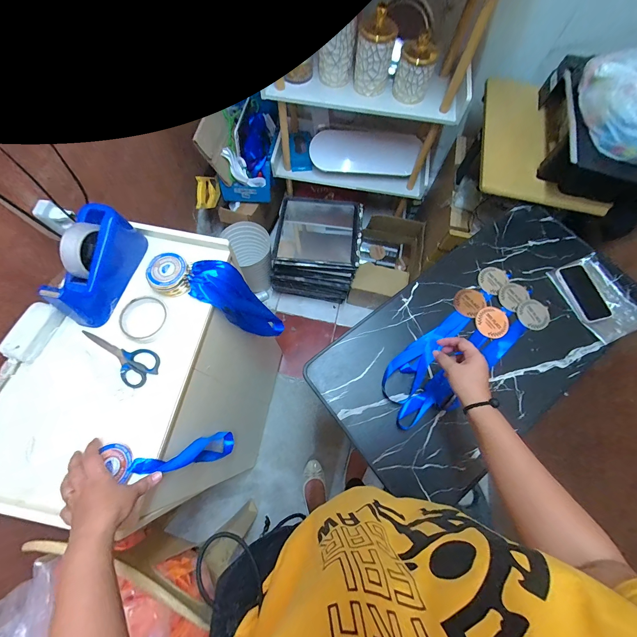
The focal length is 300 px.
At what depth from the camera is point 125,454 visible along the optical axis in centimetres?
48.6

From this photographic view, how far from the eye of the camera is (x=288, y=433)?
1260 millimetres

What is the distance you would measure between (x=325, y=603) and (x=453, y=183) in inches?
49.00

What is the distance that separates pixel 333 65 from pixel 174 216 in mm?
794

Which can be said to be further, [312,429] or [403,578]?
[312,429]

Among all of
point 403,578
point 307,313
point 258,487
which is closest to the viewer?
point 403,578

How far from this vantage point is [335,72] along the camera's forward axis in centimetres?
94.0

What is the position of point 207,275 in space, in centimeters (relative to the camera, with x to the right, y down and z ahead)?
(-21.8, -8.5, 58.0)

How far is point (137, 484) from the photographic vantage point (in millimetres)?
443

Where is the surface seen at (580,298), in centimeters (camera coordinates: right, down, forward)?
(67.0, -5.1, 75.6)

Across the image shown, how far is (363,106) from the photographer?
40.43 inches

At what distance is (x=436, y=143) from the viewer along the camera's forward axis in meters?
1.371

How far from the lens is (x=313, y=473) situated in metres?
1.204

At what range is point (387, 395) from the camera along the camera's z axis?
647 mm

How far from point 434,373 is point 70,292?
0.720 meters

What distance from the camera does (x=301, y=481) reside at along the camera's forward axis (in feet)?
3.944

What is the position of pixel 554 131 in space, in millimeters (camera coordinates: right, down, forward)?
(751, -596, 941)

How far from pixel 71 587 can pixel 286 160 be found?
1.320 m

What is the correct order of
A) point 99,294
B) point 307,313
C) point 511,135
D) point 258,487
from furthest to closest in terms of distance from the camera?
point 307,313 → point 258,487 → point 511,135 → point 99,294

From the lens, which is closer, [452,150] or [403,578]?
[403,578]

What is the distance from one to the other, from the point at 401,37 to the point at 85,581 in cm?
159.9

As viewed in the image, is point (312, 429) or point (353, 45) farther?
point (312, 429)

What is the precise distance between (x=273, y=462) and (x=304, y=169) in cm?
122.8
